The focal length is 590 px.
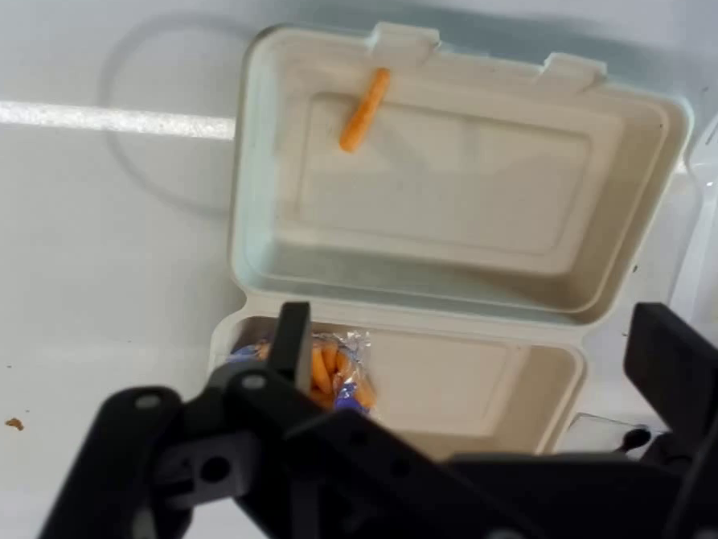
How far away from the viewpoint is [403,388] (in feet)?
1.416

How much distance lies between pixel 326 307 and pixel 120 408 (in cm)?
24.2

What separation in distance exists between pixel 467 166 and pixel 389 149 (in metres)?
0.046

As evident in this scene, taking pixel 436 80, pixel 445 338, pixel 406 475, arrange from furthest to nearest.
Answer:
1. pixel 445 338
2. pixel 436 80
3. pixel 406 475

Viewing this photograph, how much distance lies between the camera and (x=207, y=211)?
345mm

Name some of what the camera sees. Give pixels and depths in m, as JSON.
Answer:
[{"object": "white fork", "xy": [709, 173], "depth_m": 0.346}, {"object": "wall-side tray", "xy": [447, 382], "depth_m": 0.430}]

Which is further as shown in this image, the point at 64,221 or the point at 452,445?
the point at 452,445

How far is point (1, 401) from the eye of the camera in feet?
1.367

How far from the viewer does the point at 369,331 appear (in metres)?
0.399

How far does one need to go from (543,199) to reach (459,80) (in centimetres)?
8.7

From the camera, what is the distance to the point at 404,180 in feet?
1.094

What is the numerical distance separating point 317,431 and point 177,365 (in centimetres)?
33.9

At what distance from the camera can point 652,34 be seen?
0.305m

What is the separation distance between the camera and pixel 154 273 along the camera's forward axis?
14.39 inches

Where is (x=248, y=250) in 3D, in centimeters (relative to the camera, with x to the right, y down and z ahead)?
(-6.0, -1.0, 31.8)

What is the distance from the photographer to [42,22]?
287mm

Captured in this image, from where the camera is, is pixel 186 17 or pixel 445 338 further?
pixel 445 338

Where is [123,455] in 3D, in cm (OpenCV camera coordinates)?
(-3.8, 3.0, 9.4)
